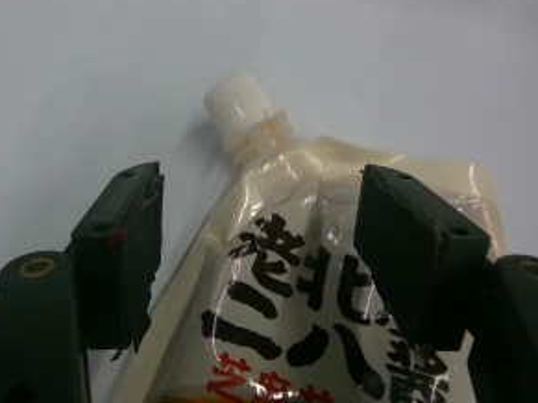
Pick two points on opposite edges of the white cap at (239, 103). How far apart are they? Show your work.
True size ≈ 1.6 cm
Edges: (215, 121), (261, 89)
Apparent size = √((261 - 215)² + (121 - 89)²) = 56 px
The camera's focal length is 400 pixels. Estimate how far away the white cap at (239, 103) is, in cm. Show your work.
Depth = focal length × true size / apparent size = 400 × 1.6 / 56 = 11.4 cm
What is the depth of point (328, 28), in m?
0.152
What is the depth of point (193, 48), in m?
0.148
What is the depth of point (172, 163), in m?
0.128
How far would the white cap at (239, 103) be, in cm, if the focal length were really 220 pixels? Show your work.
Depth = focal length × true size / apparent size = 220 × 1.6 / 56 = 6.3 cm
